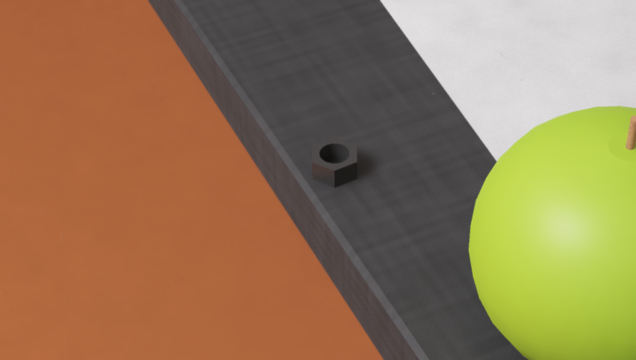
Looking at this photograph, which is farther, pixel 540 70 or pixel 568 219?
pixel 540 70

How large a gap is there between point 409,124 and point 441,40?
5.4 centimetres

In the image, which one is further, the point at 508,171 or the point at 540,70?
the point at 540,70

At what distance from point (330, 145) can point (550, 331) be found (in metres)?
0.137

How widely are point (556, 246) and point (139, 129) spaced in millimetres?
1518

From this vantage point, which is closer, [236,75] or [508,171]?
[508,171]

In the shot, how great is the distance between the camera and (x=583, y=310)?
35.3cm

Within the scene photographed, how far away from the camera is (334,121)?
495 millimetres

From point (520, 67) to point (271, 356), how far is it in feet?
3.446

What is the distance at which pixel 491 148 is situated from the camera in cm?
48.1

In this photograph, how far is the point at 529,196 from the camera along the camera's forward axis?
363 mm

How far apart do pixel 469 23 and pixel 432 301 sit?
154 mm

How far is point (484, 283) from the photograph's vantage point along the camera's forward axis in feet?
1.244

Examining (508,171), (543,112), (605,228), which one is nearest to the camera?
(605,228)

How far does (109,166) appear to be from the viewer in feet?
5.842

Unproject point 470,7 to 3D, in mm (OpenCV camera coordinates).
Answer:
(64, -72, 547)

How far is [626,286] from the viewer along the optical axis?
0.349 metres

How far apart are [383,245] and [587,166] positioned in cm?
10.4

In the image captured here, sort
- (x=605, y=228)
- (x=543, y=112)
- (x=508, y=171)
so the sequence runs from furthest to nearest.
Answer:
1. (x=543, y=112)
2. (x=508, y=171)
3. (x=605, y=228)

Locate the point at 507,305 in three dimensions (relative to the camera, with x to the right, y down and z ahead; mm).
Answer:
(53, 35, 370)

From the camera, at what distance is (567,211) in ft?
1.163

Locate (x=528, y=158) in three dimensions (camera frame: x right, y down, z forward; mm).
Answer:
(60, -6, 372)

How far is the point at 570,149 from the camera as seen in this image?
0.366m
